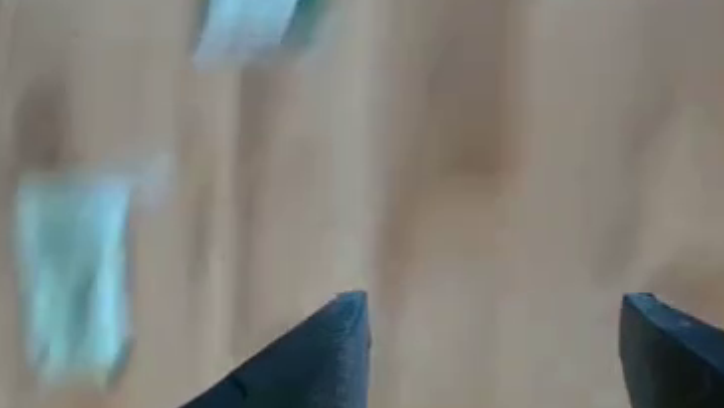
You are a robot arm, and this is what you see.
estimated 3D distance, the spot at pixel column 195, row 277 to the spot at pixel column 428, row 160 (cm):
8
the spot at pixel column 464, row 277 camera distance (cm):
20
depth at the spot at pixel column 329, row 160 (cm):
21
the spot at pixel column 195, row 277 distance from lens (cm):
22
